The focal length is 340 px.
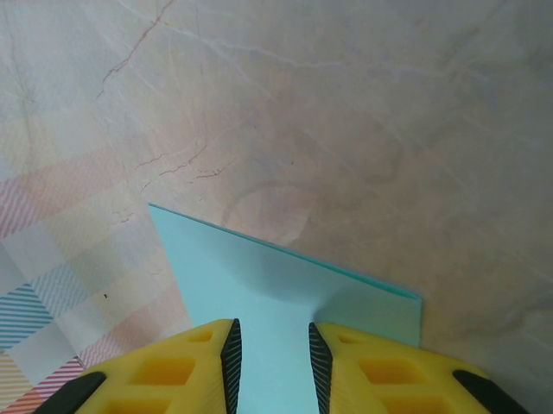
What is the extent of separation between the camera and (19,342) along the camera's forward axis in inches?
22.61

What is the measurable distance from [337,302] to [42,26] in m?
0.124

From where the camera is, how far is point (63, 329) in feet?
1.758

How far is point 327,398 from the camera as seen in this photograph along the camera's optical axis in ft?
0.245

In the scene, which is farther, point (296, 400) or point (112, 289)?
point (112, 289)

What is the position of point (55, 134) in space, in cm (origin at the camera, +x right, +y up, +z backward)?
(-9.5, 3.2, -14.8)

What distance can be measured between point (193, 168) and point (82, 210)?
0.374 feet

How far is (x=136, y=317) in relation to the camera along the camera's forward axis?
0.208 m

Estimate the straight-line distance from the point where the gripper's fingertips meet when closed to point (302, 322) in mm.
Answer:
8

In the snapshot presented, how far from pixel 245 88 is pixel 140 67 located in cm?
3.6

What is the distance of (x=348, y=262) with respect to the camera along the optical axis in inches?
2.84

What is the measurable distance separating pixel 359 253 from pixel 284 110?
32mm

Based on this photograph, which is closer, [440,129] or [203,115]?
[440,129]

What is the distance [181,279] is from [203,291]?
0.013 meters

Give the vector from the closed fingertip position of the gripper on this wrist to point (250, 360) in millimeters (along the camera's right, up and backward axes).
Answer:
(-10, -24, -37)

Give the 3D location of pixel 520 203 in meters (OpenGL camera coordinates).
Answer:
(0.034, 0.001, -0.046)

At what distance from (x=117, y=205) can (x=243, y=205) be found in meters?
0.078

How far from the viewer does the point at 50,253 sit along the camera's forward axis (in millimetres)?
293

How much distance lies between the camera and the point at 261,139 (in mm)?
71

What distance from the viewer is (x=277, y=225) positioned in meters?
0.081

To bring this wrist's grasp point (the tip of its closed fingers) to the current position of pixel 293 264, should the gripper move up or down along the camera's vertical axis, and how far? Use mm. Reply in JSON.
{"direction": "up", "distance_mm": 21}

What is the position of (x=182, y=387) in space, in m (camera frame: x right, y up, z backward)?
(-0.016, -0.032, -0.059)

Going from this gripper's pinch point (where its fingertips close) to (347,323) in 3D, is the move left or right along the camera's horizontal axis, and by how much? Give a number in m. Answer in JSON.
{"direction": "right", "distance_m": 0.017}

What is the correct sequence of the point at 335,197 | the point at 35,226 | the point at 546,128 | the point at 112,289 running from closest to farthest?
the point at 546,128
the point at 335,197
the point at 112,289
the point at 35,226

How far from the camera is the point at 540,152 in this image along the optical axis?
42 millimetres

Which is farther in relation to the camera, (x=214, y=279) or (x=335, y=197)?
(x=214, y=279)

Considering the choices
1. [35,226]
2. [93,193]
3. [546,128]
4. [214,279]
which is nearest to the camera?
[546,128]
